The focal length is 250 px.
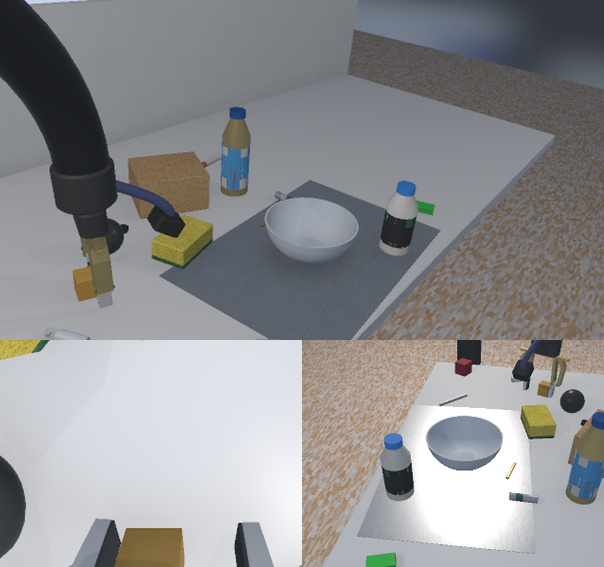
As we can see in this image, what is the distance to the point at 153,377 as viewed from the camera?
91 millimetres

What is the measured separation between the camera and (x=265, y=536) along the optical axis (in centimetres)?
11.5

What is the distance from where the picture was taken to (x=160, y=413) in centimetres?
9.6

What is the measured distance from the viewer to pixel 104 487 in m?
0.117

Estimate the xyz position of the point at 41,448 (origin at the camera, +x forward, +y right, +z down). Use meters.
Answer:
(0.113, -0.054, -0.004)

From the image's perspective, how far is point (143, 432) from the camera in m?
0.101

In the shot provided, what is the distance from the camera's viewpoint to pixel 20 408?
0.106m

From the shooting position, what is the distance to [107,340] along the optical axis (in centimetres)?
8.7

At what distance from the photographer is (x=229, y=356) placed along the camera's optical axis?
0.269 ft

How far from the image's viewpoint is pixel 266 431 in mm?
91

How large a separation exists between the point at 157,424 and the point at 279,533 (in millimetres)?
87

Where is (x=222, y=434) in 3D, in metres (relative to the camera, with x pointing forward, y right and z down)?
(0.096, 0.029, -0.008)

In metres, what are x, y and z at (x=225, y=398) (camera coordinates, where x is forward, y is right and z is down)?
(0.089, 0.028, -0.022)
